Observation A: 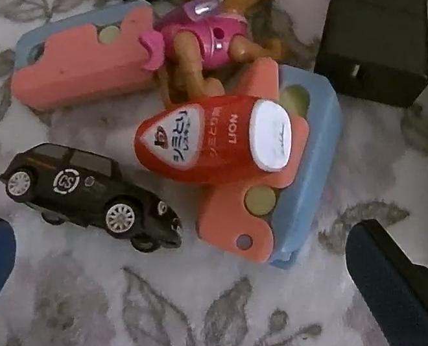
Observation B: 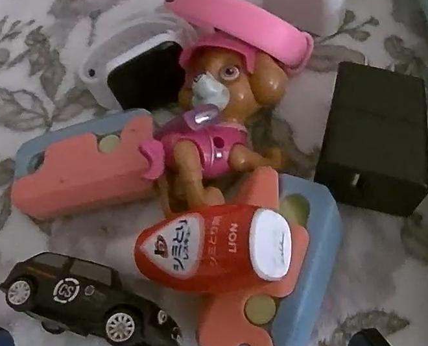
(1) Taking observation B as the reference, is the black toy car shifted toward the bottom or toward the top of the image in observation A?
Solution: toward the top
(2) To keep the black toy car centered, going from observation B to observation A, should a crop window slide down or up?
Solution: up
